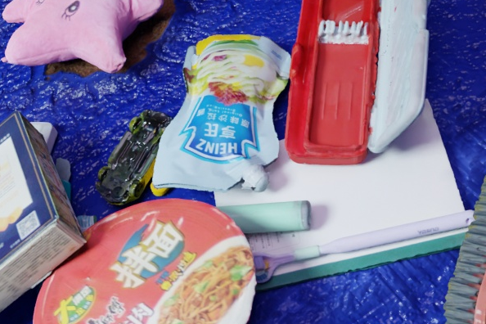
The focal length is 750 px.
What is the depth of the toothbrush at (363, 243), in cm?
62.2
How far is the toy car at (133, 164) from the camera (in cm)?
73.8
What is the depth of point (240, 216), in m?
0.664
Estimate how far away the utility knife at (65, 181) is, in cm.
73.4
